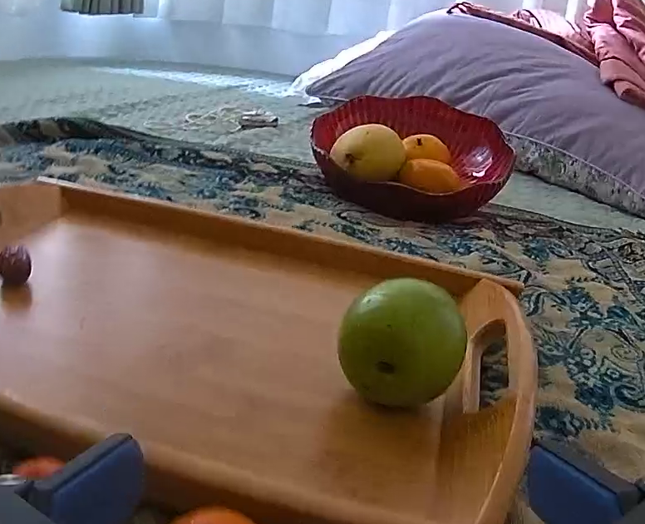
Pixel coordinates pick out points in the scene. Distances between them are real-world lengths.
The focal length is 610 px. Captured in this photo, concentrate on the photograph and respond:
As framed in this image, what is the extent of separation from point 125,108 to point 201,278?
676 millimetres

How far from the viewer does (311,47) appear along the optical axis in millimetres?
1740

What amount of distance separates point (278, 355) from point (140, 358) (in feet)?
0.223

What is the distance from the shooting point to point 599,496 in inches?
3.64

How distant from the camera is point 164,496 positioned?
19.7 centimetres

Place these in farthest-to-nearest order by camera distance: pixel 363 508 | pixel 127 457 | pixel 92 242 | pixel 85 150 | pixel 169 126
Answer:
pixel 169 126 → pixel 85 150 → pixel 92 242 → pixel 363 508 → pixel 127 457

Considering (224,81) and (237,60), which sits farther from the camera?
(237,60)

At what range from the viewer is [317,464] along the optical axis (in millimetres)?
236

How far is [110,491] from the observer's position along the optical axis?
0.106 meters

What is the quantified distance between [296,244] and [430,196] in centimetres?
19.6

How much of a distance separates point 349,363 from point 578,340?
7.18 inches

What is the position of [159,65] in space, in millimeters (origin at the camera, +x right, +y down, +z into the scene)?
(-479, -579, 1718)

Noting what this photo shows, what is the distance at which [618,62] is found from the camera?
96.4 centimetres

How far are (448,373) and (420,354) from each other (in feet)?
0.052

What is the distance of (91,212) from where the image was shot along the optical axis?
0.450 m

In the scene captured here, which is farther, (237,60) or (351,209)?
(237,60)

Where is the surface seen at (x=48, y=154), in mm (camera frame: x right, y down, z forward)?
(-287, -115, 601)

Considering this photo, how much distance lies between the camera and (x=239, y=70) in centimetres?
177.9

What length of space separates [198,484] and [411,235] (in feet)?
1.234

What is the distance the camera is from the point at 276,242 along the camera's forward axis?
16.74 inches

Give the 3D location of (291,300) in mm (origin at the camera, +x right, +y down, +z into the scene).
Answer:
(-18, 23, 366)

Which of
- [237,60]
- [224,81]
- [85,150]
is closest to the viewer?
[85,150]

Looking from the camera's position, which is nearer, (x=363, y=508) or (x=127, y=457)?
(x=127, y=457)
